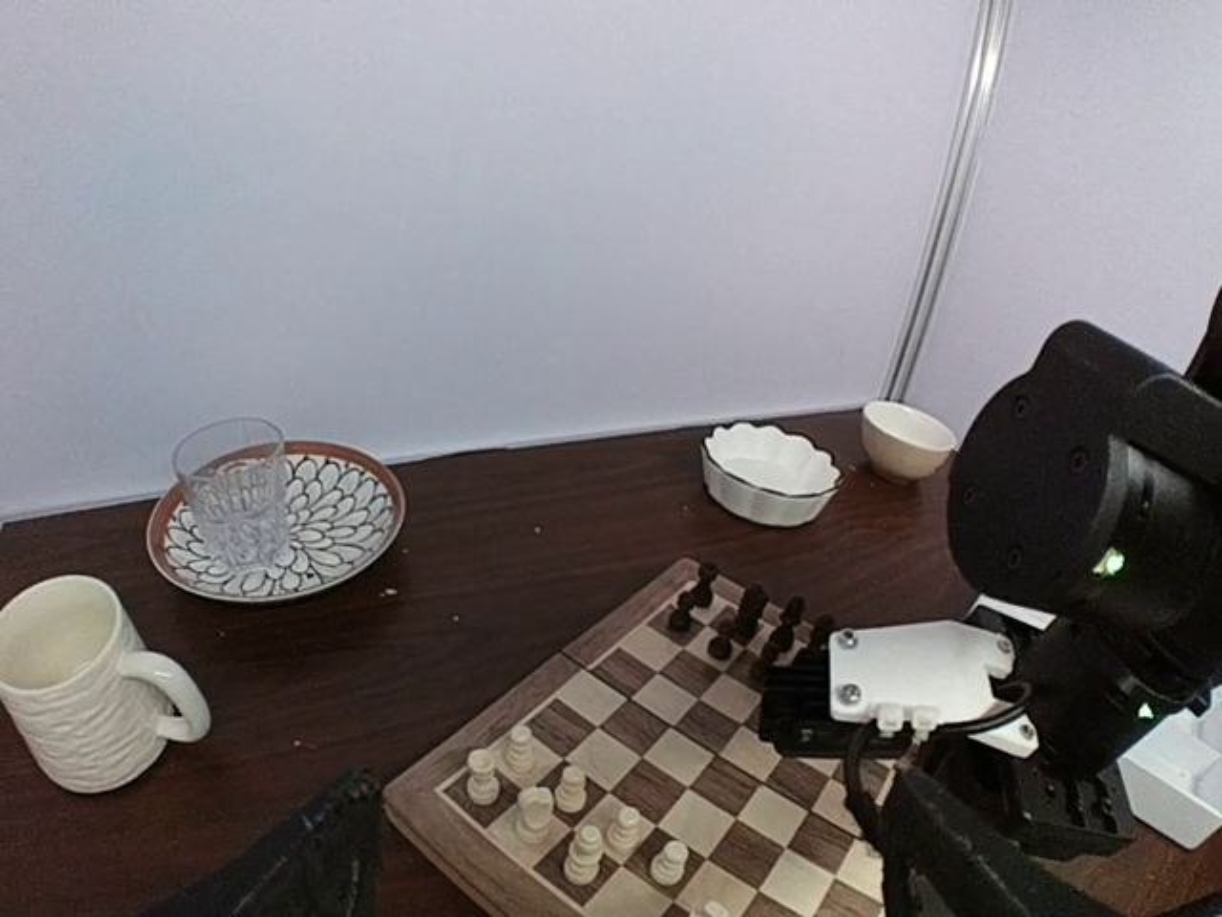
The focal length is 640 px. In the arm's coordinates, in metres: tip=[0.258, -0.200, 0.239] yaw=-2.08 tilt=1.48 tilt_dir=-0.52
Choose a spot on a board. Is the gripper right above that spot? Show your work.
Board: at (634, 705)
Where the gripper would land: below the image
Gap right in the image ≈ 0.028 m
Gap up in the image ≈ 0.192 m
Image right, in the arm's axes = (cos(yaw), sin(yaw)) = (cos(-2.08), sin(-2.08)) = (-0.487, -0.873)
Image up, in the arm's axes = (-sin(yaw), cos(yaw)) = (0.873, -0.487)
Move = gap right · image right + gap up · image up = 0.028 · (-0.487, -0.873) + 0.192 · (0.873, -0.487) = (0.154, -0.118) m
Goal = tip + move = (0.258, -0.200) + (0.154, -0.118) = (0.412, -0.318) m
Distance to move = √(0.154² + (-0.118)²) = 0.194 m
Lined up (within 0.02 m)? 0.194 ≥ 0.02, so no
